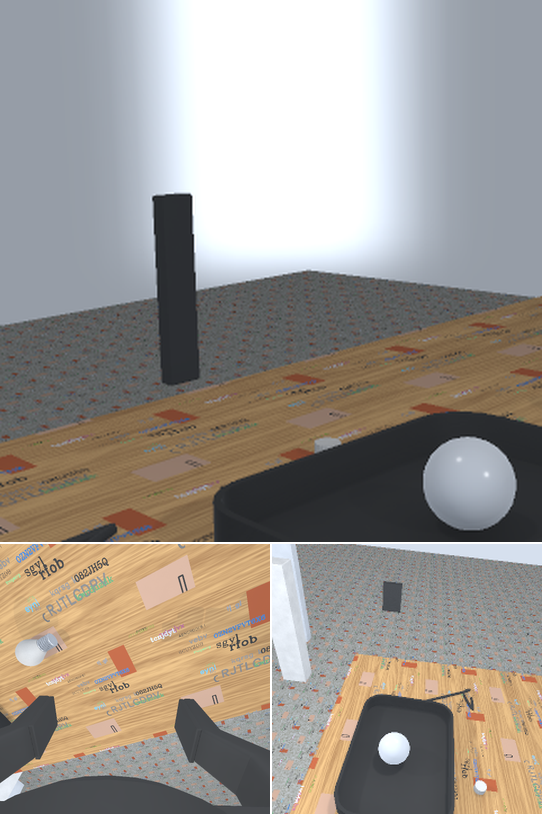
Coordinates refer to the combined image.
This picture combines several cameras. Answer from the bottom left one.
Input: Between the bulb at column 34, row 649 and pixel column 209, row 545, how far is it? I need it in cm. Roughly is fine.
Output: about 21 cm
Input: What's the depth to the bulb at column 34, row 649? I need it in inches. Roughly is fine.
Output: about 8 in
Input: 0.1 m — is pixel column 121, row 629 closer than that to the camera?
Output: no
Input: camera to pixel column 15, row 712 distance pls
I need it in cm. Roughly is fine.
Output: about 29 cm
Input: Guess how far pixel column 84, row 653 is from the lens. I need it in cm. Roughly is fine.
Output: about 23 cm
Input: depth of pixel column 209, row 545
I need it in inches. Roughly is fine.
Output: about 7 in
